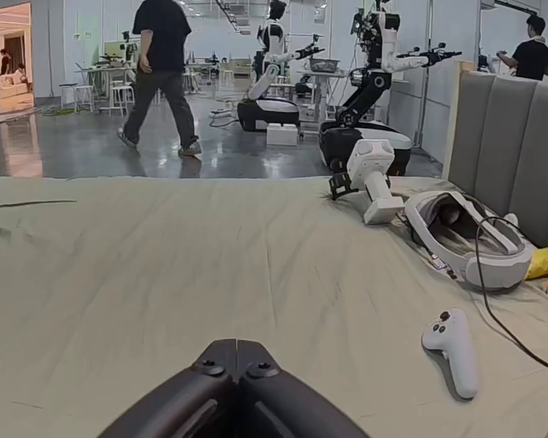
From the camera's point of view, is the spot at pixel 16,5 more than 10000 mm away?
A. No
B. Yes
A. No
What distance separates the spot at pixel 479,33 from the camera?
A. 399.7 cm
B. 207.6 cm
B. 207.6 cm
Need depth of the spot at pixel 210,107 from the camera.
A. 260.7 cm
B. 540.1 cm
B. 540.1 cm
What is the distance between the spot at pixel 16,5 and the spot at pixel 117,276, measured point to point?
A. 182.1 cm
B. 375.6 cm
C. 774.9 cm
C. 774.9 cm
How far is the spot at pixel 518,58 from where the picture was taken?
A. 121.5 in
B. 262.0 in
A. 121.5 in
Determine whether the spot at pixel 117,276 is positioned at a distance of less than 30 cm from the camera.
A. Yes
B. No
B. No
